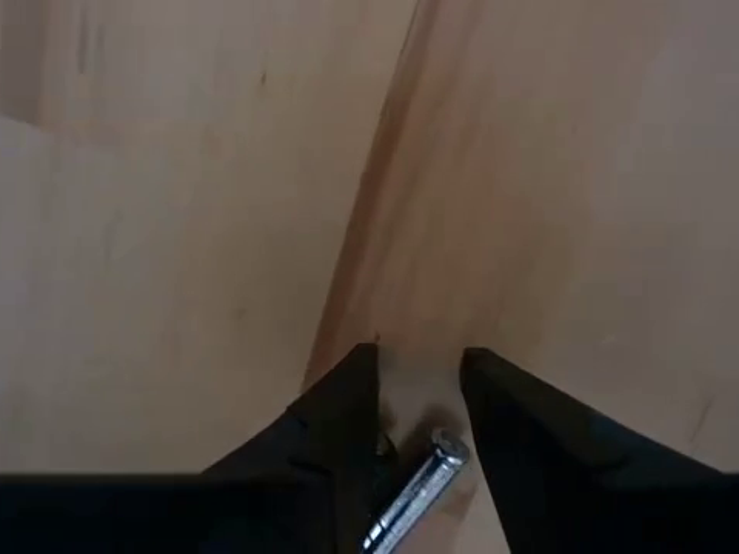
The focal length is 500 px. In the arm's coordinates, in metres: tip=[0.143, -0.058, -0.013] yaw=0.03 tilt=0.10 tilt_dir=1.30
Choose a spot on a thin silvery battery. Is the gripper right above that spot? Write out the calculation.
Thin silvery battery: pixel (413, 490)
Where the gripper would land: (420, 369)
Error right in the image ~ -0.002 m
Error up in the image ~ -0.027 m
Image right, in the arm's axes = (cos(yaw), sin(yaw)) = (cos(0.03), sin(0.03)) = (1.000, 0.030)
Image up, in the arm's axes = (-sin(yaw), cos(yaw)) = (-0.030, 1.000)
Move = error right * image right + error up * image up = -0.002 * (1.000, 0.030) + (-0.027) * (-0.030, 1.000) = (-0.001, -0.027) m
Target = tip + move = (0.143, -0.058) + (-0.001, -0.027) = (0.142, -0.085) m
Distance to move = sqrt((-0.001)**2 + (-0.027)**2) = 0.027 m
Lined up (within 0.02 m)? 0.027 >= 0.02, so no
